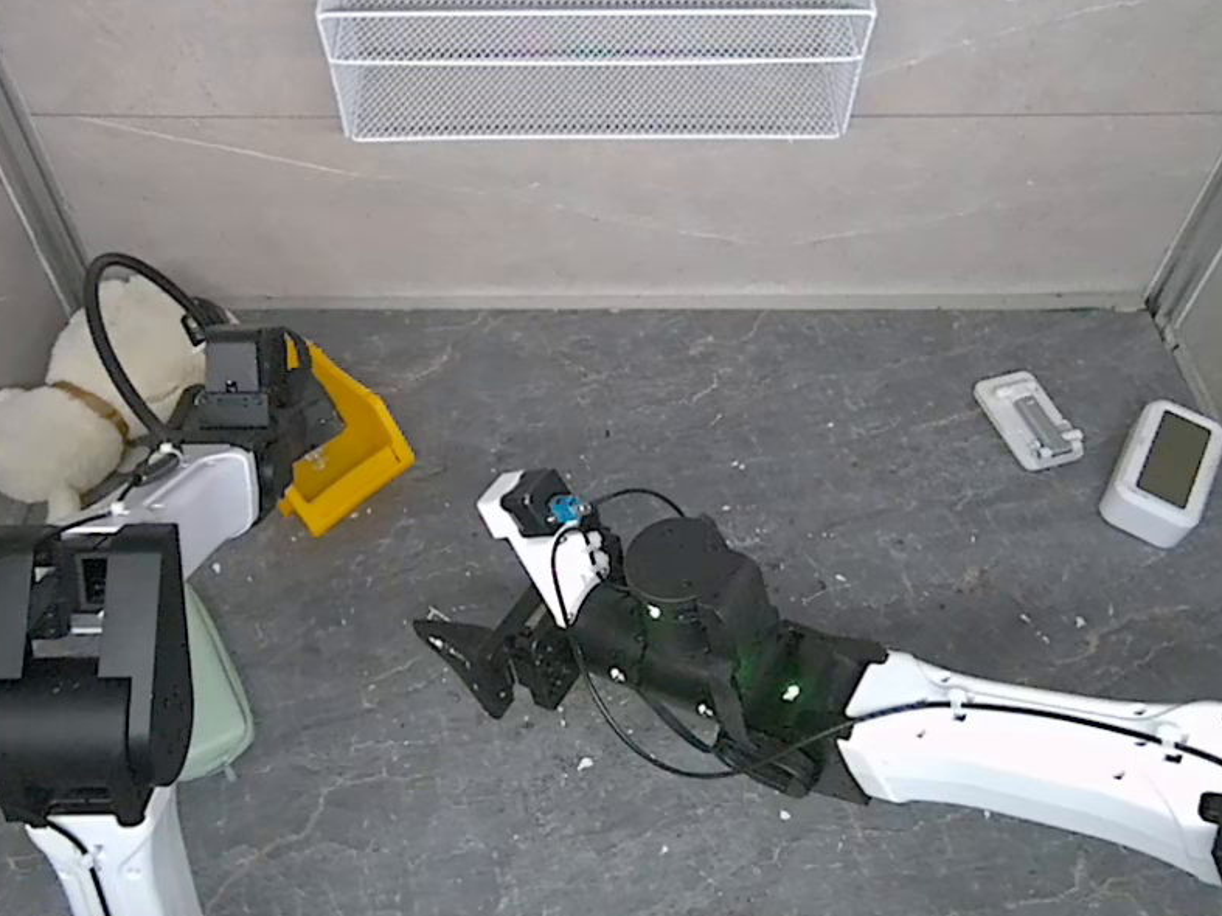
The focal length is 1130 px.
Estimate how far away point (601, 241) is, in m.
1.210
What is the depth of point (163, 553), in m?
0.549
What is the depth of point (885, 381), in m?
1.174
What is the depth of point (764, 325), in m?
1.223
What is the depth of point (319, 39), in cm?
87.7
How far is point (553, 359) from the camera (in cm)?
118.6
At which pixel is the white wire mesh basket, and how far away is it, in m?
(438, 48), 0.905 m
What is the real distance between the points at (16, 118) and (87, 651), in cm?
50.3
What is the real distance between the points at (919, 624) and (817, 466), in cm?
18.3
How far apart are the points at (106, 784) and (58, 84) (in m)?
0.771
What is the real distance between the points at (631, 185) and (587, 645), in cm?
61.4
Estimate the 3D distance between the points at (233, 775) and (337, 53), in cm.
57.6
